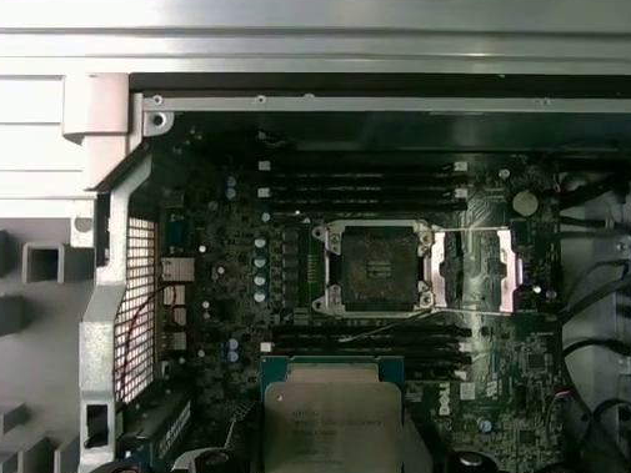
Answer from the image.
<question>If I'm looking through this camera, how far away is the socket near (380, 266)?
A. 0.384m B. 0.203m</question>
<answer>A</answer>
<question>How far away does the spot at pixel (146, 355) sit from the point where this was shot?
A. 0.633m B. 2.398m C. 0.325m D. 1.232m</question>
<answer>C</answer>
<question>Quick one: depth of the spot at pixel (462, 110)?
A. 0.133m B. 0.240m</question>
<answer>B</answer>
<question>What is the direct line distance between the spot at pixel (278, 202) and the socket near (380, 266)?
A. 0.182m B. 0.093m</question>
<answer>B</answer>
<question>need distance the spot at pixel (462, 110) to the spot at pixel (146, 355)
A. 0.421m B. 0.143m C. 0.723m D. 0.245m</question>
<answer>D</answer>
